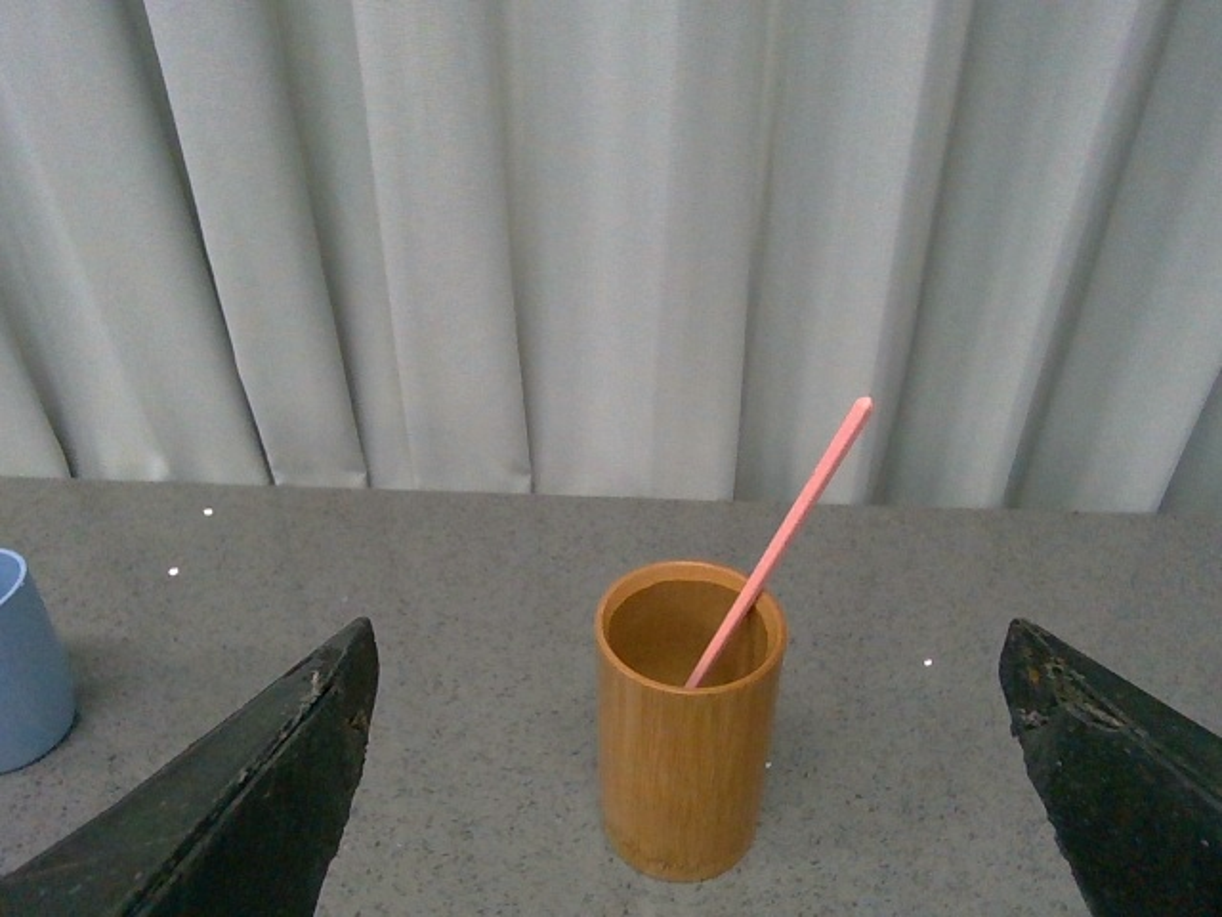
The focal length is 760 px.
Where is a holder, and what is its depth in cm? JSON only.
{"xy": [688, 747], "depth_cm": 30.6}
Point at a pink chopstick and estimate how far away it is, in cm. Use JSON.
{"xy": [795, 526], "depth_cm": 32.3}
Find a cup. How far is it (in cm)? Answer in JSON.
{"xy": [31, 660], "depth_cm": 39.7}
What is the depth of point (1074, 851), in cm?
8.6
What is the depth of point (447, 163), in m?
0.496
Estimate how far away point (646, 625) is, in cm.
35.5
